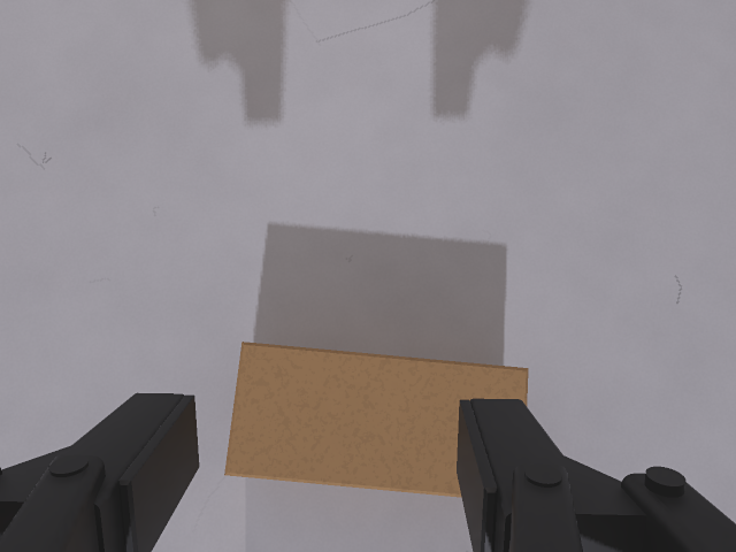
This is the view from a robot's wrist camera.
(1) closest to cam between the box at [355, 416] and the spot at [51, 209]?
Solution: The box at [355, 416] is the nearer one.
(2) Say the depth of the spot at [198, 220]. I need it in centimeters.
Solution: 18.8 cm from the camera.
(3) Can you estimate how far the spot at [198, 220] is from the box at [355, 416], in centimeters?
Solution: My estimate is 8.3 cm.
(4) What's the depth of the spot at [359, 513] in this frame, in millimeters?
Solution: Looks like 172 mm.
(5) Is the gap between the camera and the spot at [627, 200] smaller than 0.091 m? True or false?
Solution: False
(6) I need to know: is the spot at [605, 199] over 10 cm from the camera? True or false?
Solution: True
